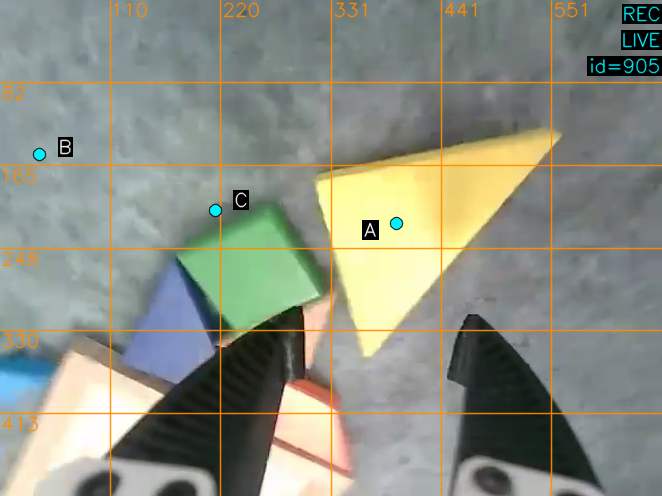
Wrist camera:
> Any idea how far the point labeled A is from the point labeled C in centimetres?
About 6.0 cm apart.
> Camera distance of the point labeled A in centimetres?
13.5 cm from the camera.
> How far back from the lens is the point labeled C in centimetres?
It's roughly 15.2 cm from the lens.
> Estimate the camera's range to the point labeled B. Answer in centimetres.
Approximately 14.6 cm.
